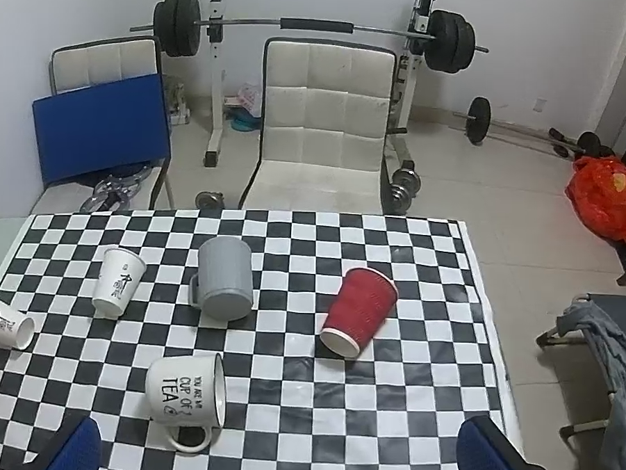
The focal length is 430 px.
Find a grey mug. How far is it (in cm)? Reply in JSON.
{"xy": [221, 279], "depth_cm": 61.6}
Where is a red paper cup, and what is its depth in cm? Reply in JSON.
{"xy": [357, 313], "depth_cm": 60.1}
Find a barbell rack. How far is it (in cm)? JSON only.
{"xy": [309, 24], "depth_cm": 173.6}
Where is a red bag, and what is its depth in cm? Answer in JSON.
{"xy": [618, 197], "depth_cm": 170.7}
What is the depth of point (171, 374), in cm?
50.8
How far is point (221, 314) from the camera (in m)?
0.644
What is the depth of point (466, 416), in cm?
57.7
